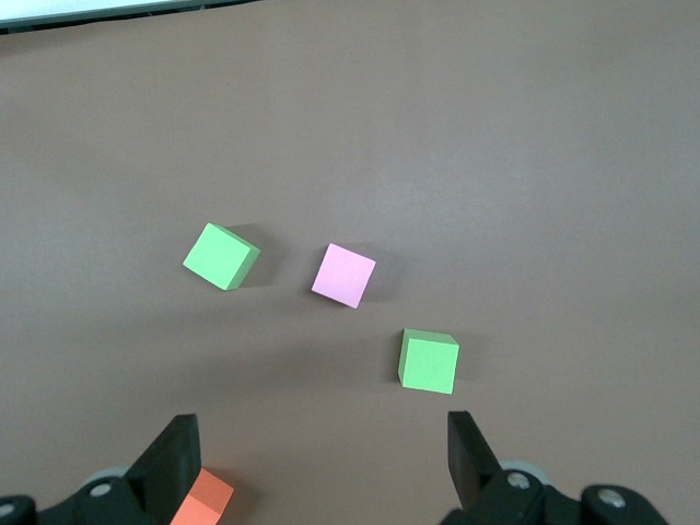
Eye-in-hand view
Query: The green block at pixel (222, 257) stays where it is. Does the pink block at pixel (341, 281) need to be moved left or right to reach it?
A. right B. left
Result: B
Query: In terms of width, is the pink block at pixel (341, 281) larger than 81 mm?
A. Yes B. No
Result: B
